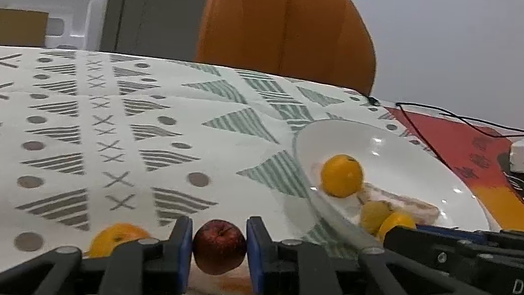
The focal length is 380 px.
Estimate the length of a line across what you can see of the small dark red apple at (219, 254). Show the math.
Physical span ~ 2.1 cm
Edge pixels: (219, 219), (219, 274)
Span in pixels = 274 - 219 = 55 px
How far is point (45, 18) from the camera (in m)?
1.426
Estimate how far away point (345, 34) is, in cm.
85.8
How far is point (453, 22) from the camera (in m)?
0.930
